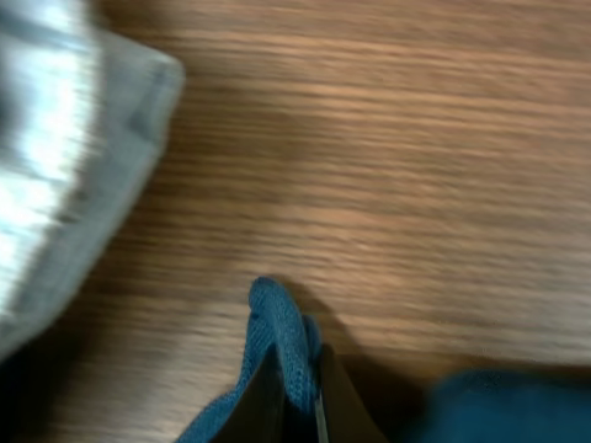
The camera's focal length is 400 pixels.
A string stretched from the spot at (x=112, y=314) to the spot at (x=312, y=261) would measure 5.4 cm.
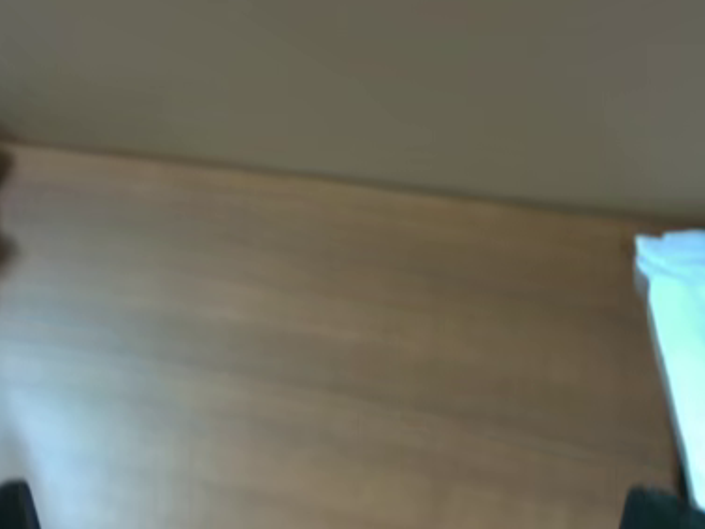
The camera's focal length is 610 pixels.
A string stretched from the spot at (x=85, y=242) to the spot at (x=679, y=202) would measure 59.2 cm.
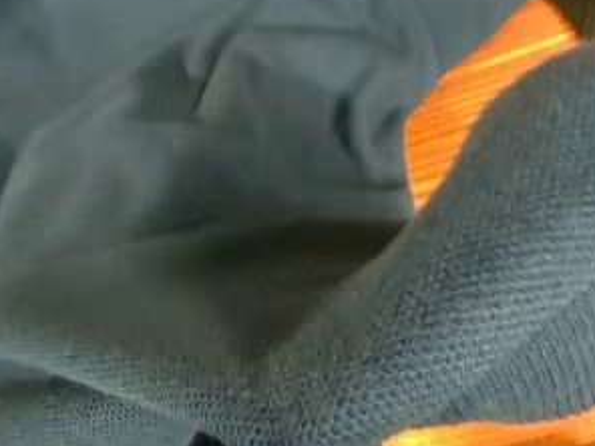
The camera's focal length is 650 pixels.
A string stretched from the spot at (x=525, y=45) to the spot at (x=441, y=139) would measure 6.4 cm.
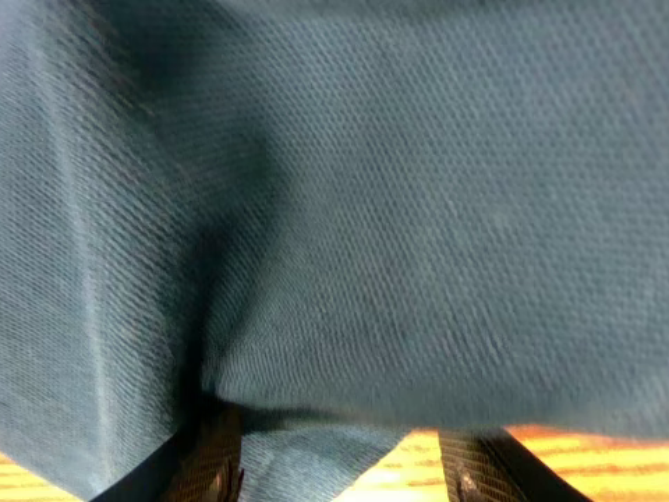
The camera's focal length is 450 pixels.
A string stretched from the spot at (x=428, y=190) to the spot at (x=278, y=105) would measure 2.9 cm.
